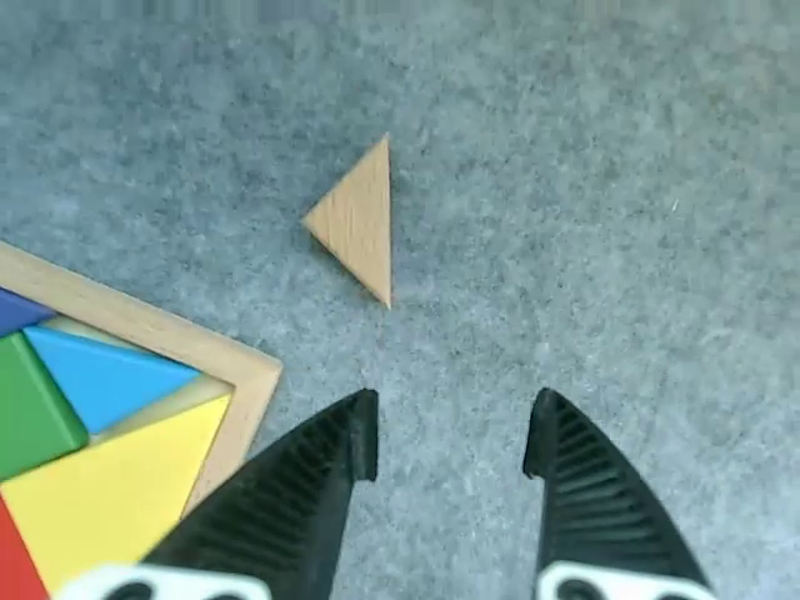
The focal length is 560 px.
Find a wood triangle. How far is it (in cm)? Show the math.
Position in the image: (355, 226)
Edges: (303, 222), (390, 221)
Size in pixels = sqrt((390 - 303)^2 + (222 - 221)^2) = 87 px
Real size: about 2.4 cm
Distance from the camera = focal length * real size / size in pixels = 560 * 2.4 / 87 = 15.4 cm
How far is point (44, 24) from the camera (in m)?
0.156
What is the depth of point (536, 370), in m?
0.170
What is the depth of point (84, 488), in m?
0.158
